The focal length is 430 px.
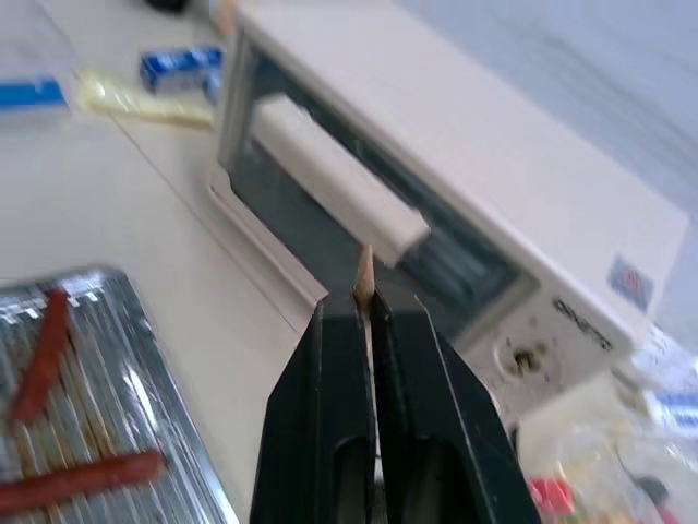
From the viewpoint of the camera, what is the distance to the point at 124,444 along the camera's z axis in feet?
0.903

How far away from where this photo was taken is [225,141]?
37.3cm

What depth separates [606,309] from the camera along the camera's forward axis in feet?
0.734

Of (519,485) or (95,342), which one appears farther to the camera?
(95,342)

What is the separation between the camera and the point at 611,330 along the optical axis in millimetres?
226

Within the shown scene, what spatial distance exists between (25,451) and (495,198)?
1.036 feet

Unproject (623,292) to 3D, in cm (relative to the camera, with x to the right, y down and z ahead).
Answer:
(15.3, 1.7, 23.3)

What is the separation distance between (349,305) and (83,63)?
0.583 meters

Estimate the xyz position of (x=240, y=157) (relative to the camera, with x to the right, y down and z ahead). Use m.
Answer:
(-0.090, -0.091, 0.378)

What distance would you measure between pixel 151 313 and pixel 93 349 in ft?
0.166

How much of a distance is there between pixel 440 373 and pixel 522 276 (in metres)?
0.200

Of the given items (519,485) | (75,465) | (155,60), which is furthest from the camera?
(155,60)

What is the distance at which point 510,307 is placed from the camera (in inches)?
10.16

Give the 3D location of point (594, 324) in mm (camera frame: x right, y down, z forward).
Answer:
(136, 34, 230)

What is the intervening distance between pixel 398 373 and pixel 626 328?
0.209 metres

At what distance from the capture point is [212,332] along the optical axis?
1.164ft

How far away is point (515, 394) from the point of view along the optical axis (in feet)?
0.916

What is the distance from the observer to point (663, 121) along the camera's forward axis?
0.485 meters

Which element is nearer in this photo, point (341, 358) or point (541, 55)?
point (341, 358)

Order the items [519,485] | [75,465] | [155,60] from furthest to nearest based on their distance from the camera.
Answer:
1. [155,60]
2. [75,465]
3. [519,485]

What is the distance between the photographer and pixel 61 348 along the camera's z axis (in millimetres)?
293

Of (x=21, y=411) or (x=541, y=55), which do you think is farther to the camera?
(x=541, y=55)

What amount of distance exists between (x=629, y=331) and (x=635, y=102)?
1.316ft
